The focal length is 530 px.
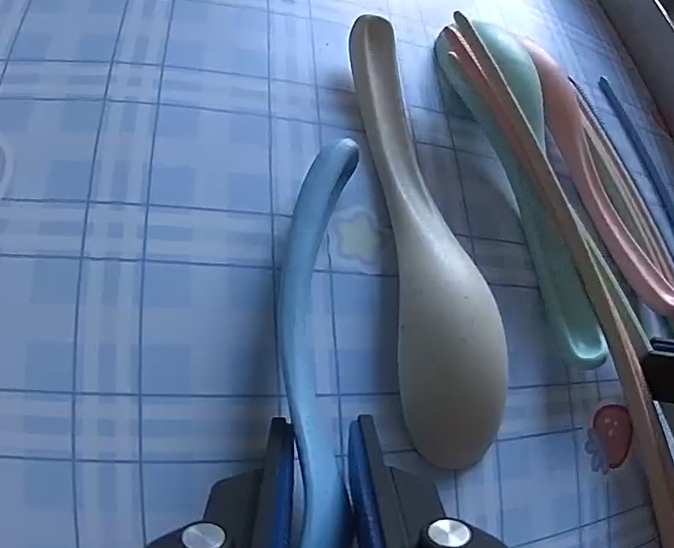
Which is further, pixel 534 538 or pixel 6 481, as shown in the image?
pixel 534 538

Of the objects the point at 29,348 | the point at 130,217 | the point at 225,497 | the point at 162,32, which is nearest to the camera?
the point at 225,497

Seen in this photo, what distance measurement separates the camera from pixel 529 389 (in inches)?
6.34

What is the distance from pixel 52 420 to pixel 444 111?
0.545ft

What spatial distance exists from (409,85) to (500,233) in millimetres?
65

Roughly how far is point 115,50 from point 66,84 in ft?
0.068

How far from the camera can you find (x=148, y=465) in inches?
4.44

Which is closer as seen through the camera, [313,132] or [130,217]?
[130,217]

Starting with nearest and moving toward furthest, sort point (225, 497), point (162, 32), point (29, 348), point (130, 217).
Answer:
point (225, 497), point (29, 348), point (130, 217), point (162, 32)

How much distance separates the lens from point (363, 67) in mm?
169

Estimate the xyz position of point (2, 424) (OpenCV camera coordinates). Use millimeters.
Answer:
(-79, 34, 102)

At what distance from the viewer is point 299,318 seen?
13.1cm

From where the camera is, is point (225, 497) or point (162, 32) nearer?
point (225, 497)

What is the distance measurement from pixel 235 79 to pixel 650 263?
0.179 m

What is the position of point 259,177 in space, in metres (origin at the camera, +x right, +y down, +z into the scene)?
(-0.022, -0.028, 0.150)

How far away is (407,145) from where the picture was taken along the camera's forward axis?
6.60 inches

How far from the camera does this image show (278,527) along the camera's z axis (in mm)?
82

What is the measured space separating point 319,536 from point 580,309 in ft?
0.384

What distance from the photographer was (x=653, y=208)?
22.9cm

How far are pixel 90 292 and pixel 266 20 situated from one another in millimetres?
116

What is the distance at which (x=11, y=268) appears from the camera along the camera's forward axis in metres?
0.115

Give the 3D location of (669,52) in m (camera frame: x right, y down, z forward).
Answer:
(0.202, -0.138, 0.253)

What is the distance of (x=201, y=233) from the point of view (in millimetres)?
138
